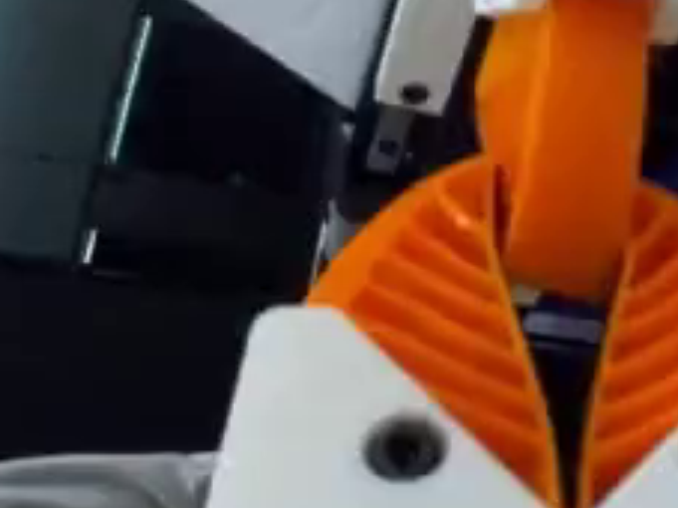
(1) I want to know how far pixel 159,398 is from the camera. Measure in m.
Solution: It's 1.745 metres away.
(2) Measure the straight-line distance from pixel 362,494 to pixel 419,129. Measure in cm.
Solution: approx 17.3 centimetres
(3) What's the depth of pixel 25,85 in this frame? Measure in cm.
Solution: Maybe 405.7 centimetres.
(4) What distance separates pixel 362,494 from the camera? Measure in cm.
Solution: Around 13.6 centimetres.
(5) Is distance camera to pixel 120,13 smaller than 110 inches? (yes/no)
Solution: no
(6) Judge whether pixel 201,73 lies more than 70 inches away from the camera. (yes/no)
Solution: yes
